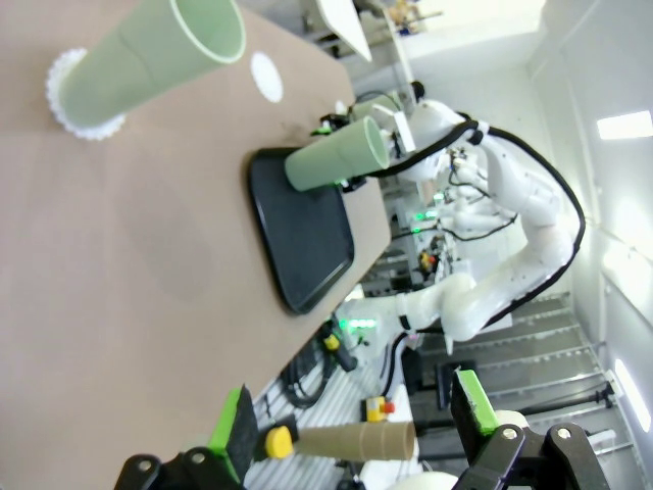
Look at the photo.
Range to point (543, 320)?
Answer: Approximately 428.1 cm.
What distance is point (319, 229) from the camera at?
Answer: Roughly 69.3 cm.
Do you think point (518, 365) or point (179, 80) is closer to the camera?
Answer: Point (179, 80) is in front.
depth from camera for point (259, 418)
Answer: The camera is 64.4 cm from point (259, 418).
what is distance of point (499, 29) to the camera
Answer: Somewhere near 313.3 cm.
